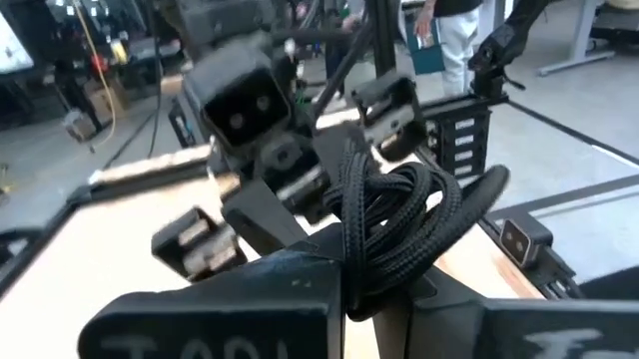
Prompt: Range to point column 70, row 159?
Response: Roughly 10.3 feet.

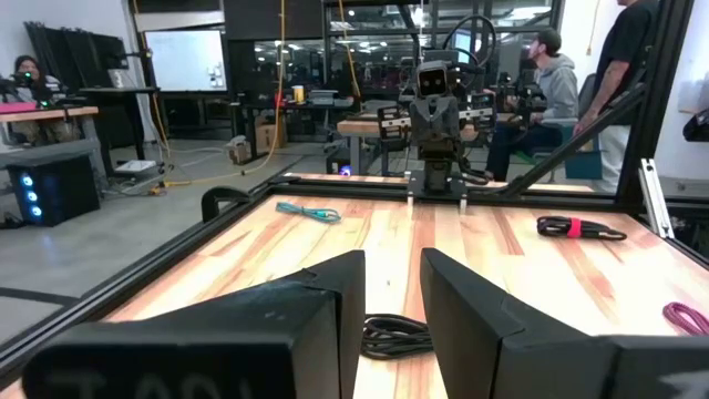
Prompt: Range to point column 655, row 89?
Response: Roughly 2.0 feet.

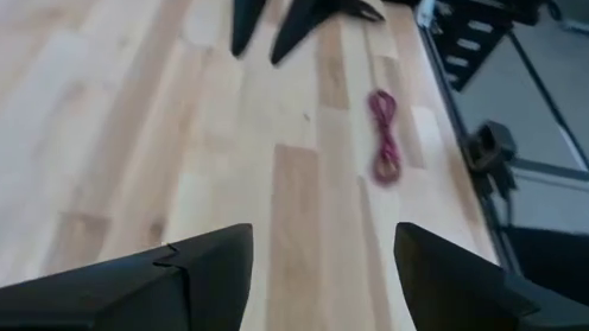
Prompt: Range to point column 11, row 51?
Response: Roughly 1.3 feet.

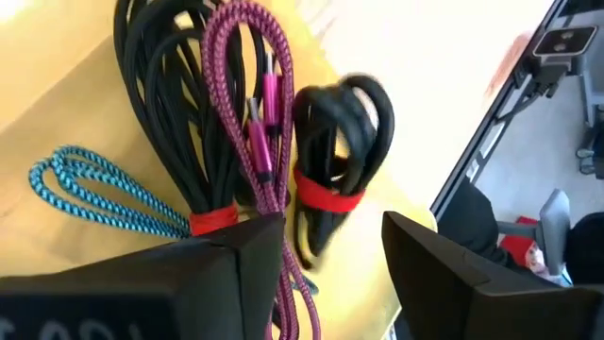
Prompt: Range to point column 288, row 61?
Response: Roughly 0.4 feet.

